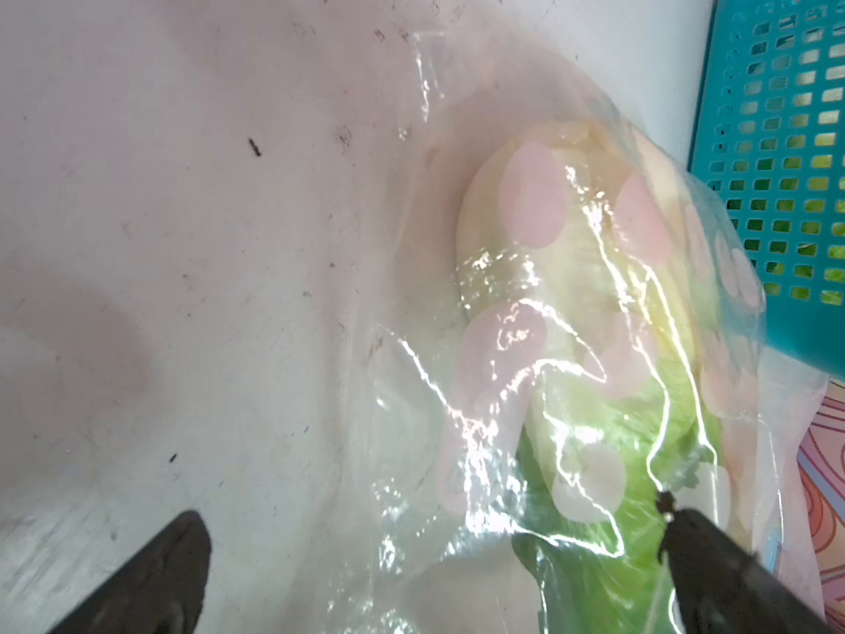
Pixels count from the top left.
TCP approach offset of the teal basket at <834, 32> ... 211 mm
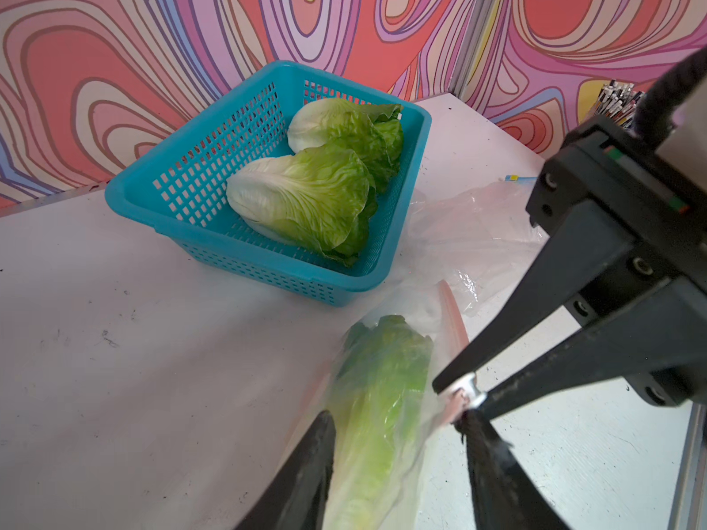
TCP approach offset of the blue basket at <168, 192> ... 248 mm
